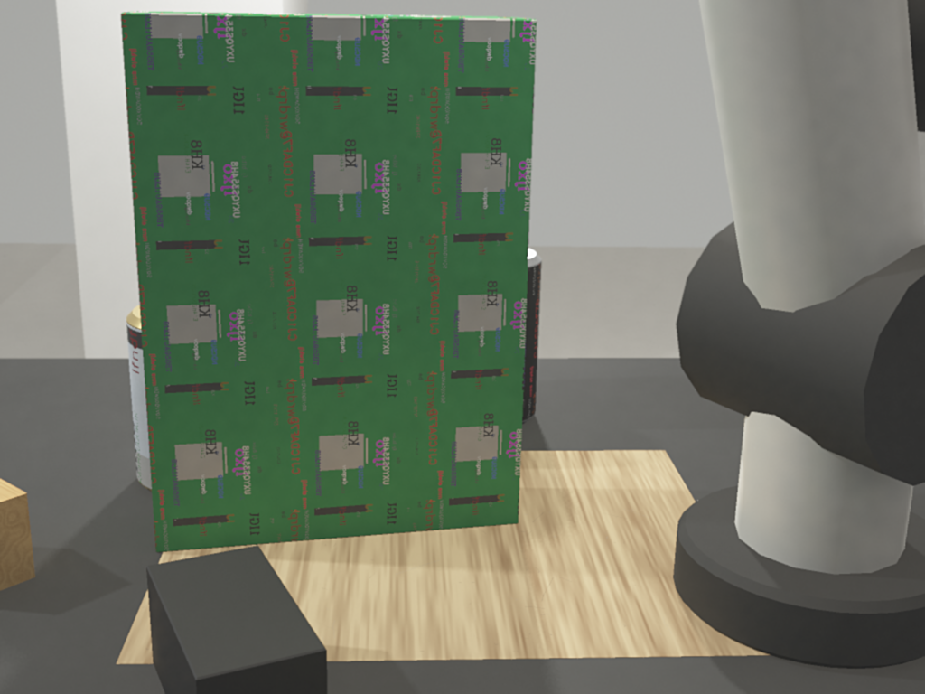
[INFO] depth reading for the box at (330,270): 60 cm
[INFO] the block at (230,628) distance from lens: 46 cm
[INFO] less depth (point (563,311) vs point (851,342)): point (851,342)
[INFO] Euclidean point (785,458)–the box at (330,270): 25 cm
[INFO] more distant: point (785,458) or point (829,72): point (785,458)
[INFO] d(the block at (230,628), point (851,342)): 28 cm
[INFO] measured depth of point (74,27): 197 cm
